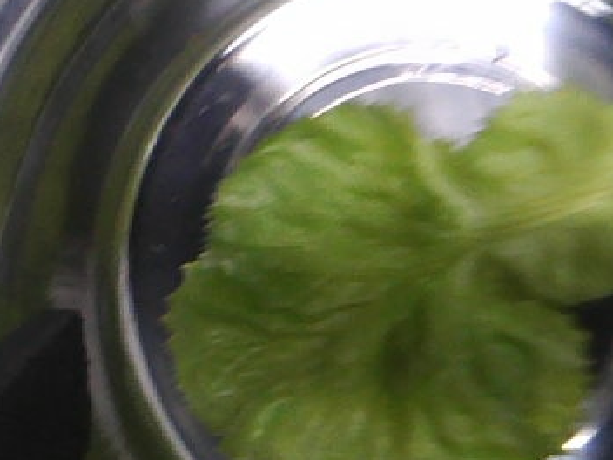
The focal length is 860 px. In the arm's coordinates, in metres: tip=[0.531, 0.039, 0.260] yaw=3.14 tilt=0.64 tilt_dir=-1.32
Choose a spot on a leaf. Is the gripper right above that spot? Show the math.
Leaf: pixel (377, 344)
Spot straight below the gripper: (426, 349)
Offset right in the image: about -0.014 m
Offset up in the image: about 0.001 m
Image right, in the arm's axes = (cos(yaw), sin(yaw)) = (cos(3.14), sin(3.14)) = (-1.000, 0.002)
Image up, in the arm's axes = (-sin(yaw), cos(yaw)) = (-0.002, -1.000)
Move = offset right * image right + offset up * image up = -0.014 * (-1.000, 0.002) + 0.001 * (-0.002, -1.000) = (0.014, -0.001) m
New position = tip + move = (0.531, 0.039) + (0.014, -0.001) = (0.545, 0.038) m
Length of the move = sqrt(0.014^2 + (-0.001)^2) = 0.014 m
Lined up (within 0.02 m)? 0.014 < 0.02, so yes
